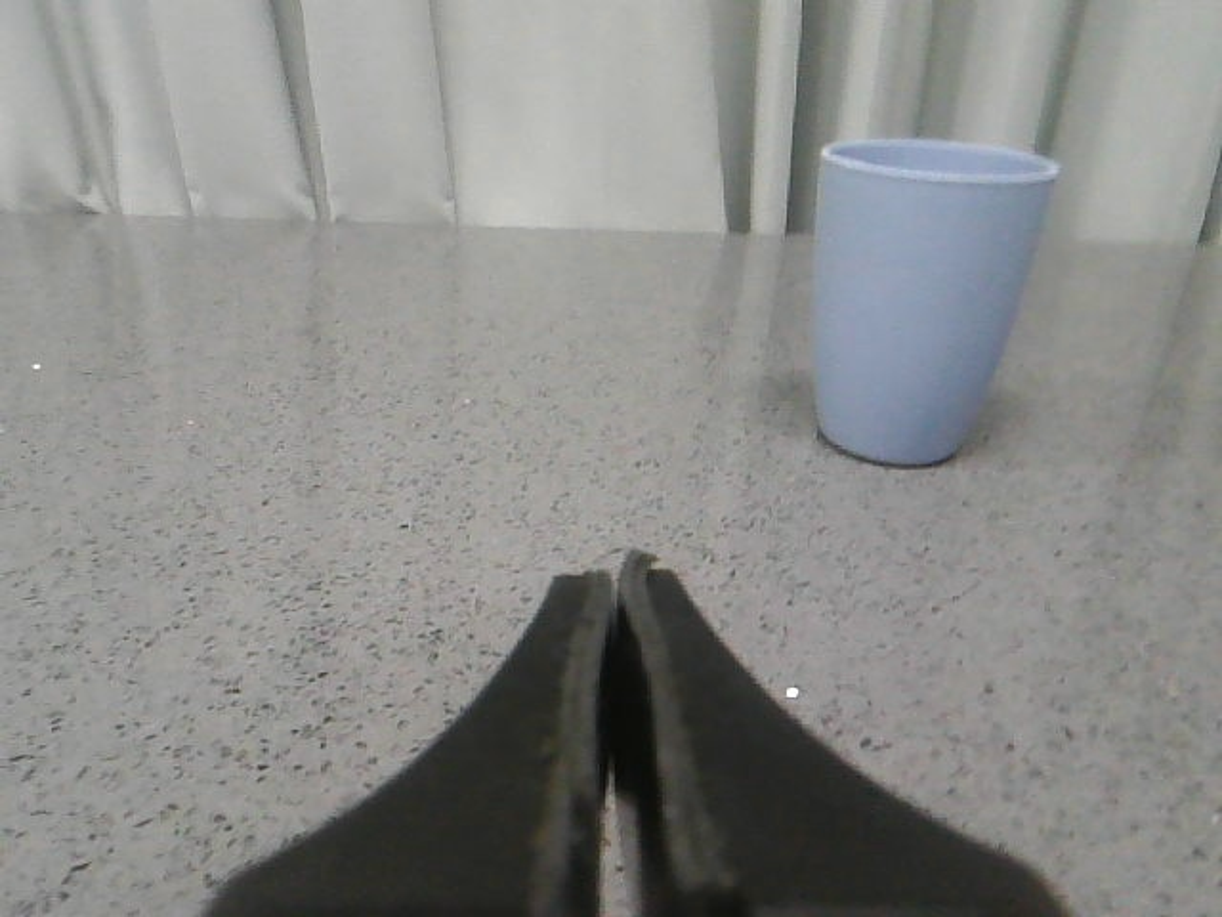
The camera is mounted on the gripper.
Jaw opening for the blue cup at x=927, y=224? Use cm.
6.8 cm

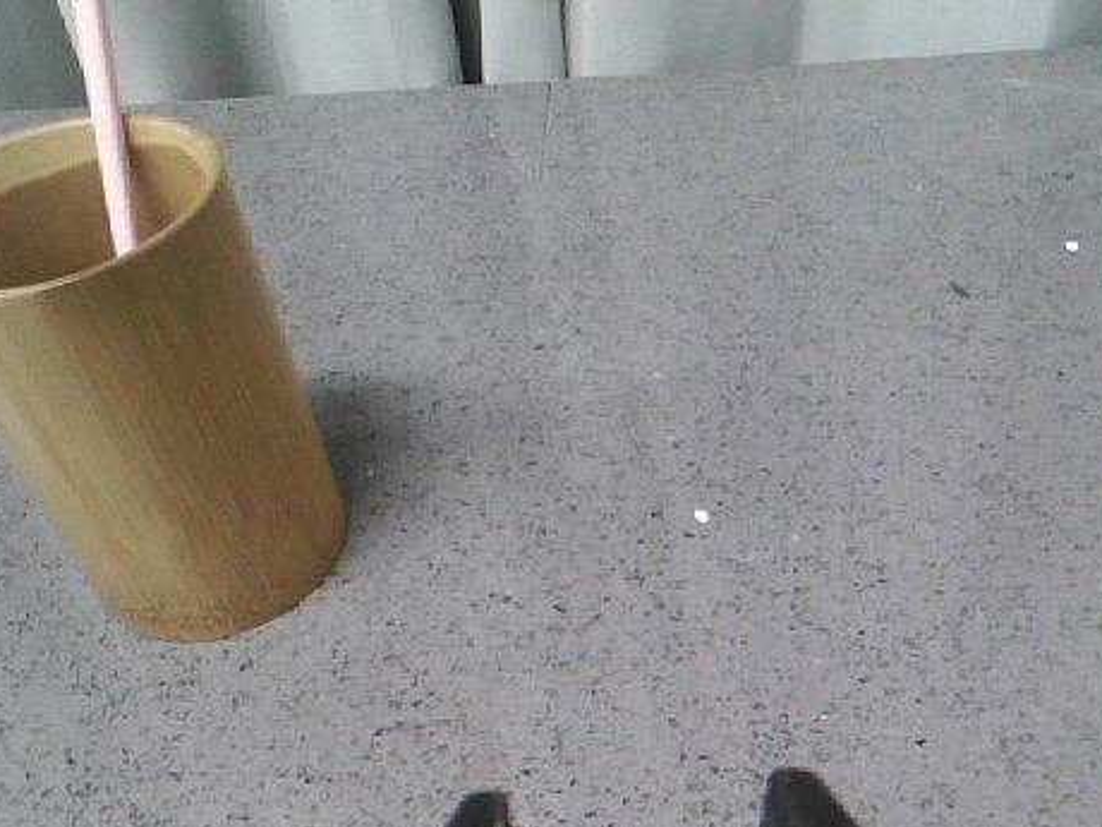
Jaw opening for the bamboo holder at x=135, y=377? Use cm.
7.6 cm

